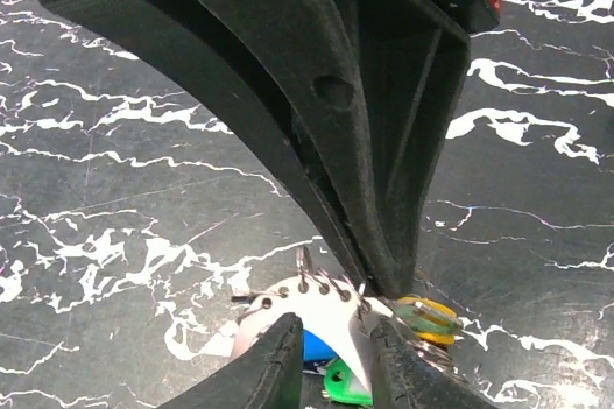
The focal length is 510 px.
tool tip to the green plastic tag seen at x=343, y=387 along axis ... 1 centimeter.
